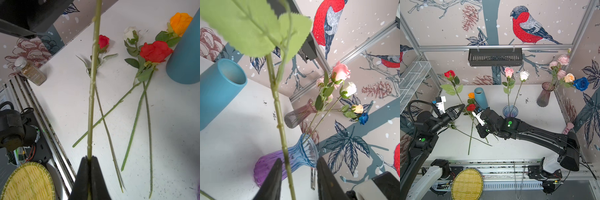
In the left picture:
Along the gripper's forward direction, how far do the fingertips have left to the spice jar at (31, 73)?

356mm along the approach axis.

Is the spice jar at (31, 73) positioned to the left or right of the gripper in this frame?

Left for the spice jar at (31, 73).

